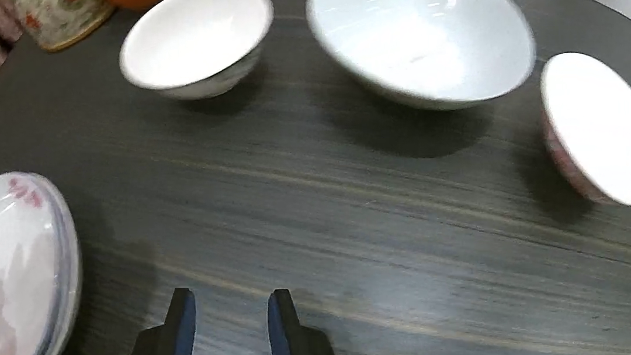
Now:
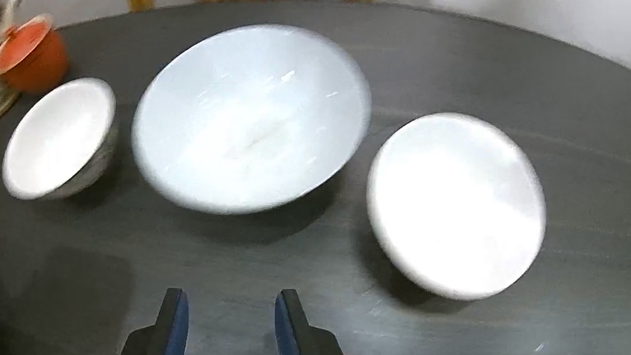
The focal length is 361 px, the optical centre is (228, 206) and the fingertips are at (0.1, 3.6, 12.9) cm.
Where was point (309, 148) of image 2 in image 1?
[483, 65]
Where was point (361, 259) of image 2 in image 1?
[520, 181]
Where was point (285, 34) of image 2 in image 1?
out of view
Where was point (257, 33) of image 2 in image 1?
out of view
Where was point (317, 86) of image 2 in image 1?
[482, 14]
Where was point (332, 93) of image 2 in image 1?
[497, 21]
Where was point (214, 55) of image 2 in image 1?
out of view
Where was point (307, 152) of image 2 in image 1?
[482, 68]
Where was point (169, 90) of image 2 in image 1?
out of view
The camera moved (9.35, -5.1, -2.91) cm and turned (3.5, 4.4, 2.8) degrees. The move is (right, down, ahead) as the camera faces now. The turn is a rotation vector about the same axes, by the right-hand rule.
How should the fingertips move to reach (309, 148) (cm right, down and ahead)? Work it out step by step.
Match in image 1: (483, 65)
Lens distortion: too large to triangulate
Estimated depth ≈ 24.1 cm
Right of the camera = (x - centre x) · depth / focal length = (309 - 228) · 24.1 / 361 = 5.4 cm
Down from the camera = (y - centre y) · depth / focal length = (148 - 206) · 24.1 / 361 = -3.9 cm
From the fingertips = (right, down, depth) - fingertips = (5.4, -3.9, 24.1) - (0.1, 3.6, 12.9) = (5.3, -7.5, 11.2) cm
Between the fingers? no
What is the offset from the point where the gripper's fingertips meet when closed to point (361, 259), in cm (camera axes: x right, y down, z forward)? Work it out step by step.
Match in image 1: (520, 181)
Lens distortion: too large to triangulate
Estimated depth ≈ 22.4 cm
Right of the camera ≈ 8.7 cm
Down from the camera ≈ 3.5 cm
From the fingertips = (right, down, depth) - fingertips = (8.7, 3.5, 22.4) - (0.1, 3.6, 12.9) = (8.6, -0.1, 9.5) cm
Between the fingers? no
